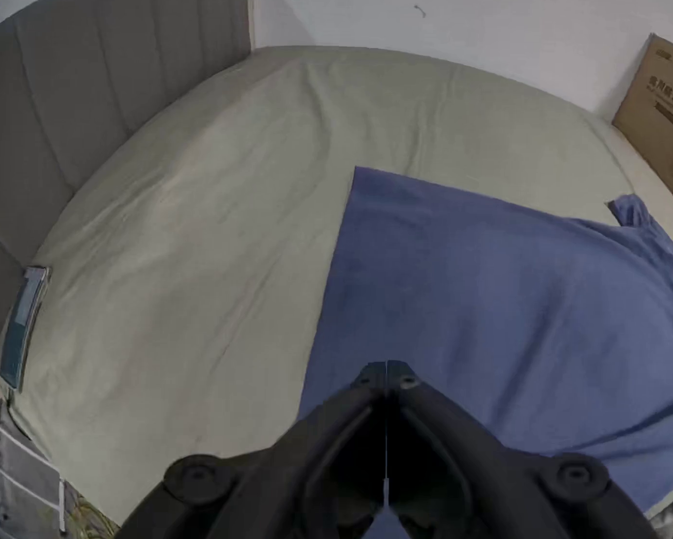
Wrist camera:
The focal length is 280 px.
What is the depth value of pixel column 511, row 361 in cm? Return JSON.
Answer:
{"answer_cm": 19}
Guess how far pixel column 279, row 190 is from the lens. I need it in cm. Return JSON.
Answer:
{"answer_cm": 30}
Kindly provide the distance between pixel column 442, row 334 and pixel column 233, row 398. I need it in cm. Return JSON.
Answer:
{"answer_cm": 17}
checking depth order, pixel column 233, row 398 or pixel column 417, row 76 nearer the camera? Return JSON.
Answer:
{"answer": "pixel column 233, row 398"}
What's the distance to pixel column 442, row 334 from the camera position in cm? Return JSON.
Answer:
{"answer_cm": 21}
Find the distance between pixel column 458, row 393 and the camera. I need it in cm. Return JSON.
Answer:
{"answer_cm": 18}
what is distance of pixel column 530, row 415 to the camera
I need it in cm. Return JSON.
Answer:
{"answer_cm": 16}
